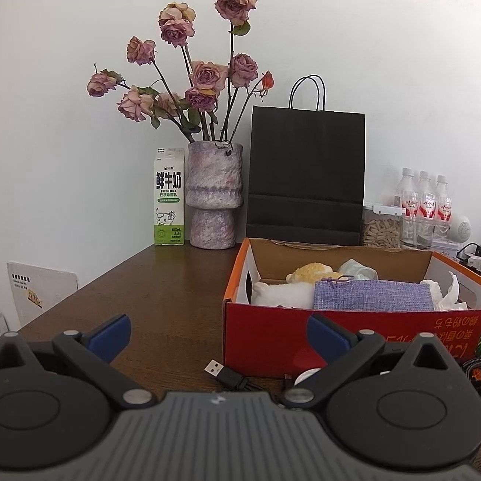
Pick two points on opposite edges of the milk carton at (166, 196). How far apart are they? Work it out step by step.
True size ≈ 7.2 cm
Opposite edges: (153, 196), (183, 196)
Size in the image = 183 − 153 = 30 px
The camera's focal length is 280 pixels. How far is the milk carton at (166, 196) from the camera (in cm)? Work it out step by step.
Depth = focal length × true size ÷ size in the image = 280 × 7.2 ÷ 30 = 67.2 cm
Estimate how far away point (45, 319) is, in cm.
29.0
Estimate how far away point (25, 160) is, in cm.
81.2
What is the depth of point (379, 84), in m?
0.559
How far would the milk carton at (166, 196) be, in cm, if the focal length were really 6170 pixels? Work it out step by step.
Depth = focal length × true size ÷ size in the image = 6170 × 7.2 ÷ 30 = 1480.8 cm
